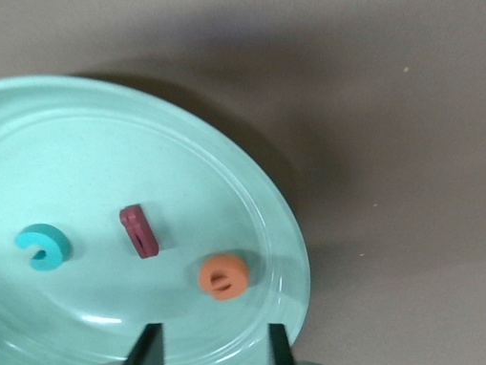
- What three-part shift, in the hand's frame, reaches the green plate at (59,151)?
- 6.6 cm to the left; 8.5 cm up; 0.2 cm forward
